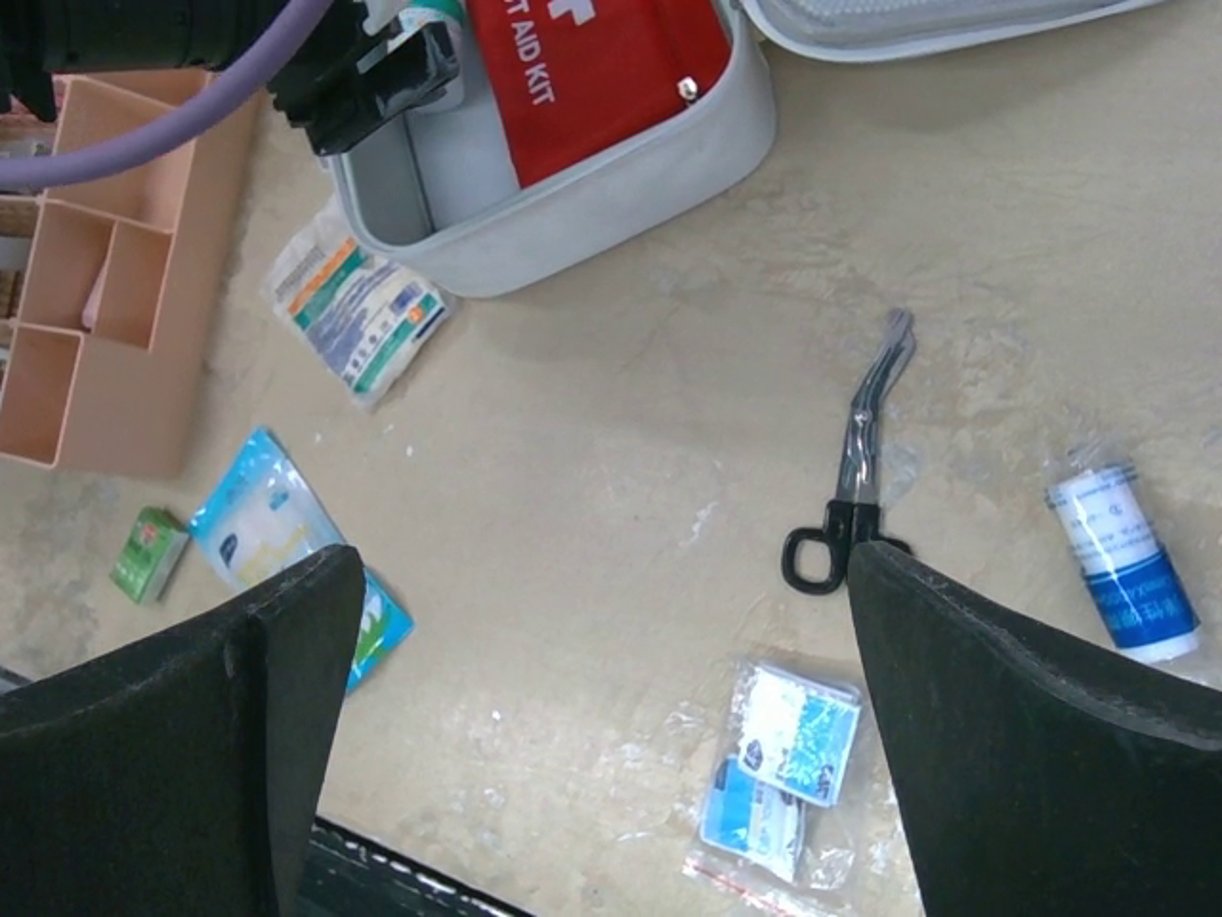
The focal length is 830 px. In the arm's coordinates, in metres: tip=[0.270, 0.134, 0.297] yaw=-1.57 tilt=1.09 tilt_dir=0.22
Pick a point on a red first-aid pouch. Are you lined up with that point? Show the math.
Red first-aid pouch: at (600, 65)
Spot straight below the gripper: (824, 580)
Offset right in the image ≈ -0.105 m
Offset up in the image ≈ 0.280 m
Image right, in the arm's axes = (cos(yaw), sin(yaw)) = (cos(-1.57), sin(-1.57)) = (0.001, -1.000)
Image up, in the arm's axes = (-sin(yaw), cos(yaw)) = (1.000, 0.001)
Move = offset right * image right + offset up * image up = -0.105 * (0.001, -1.000) + 0.280 * (1.000, 0.001) = (0.280, 0.105) m
Target = tip + move = (0.270, 0.134) + (0.280, 0.105) = (0.550, 0.239) m
Distance to move = sqrt(0.280^2 + 0.105^2) = 0.299 m
Lined up (within 0.02 m)? 0.299 >= 0.02, so no
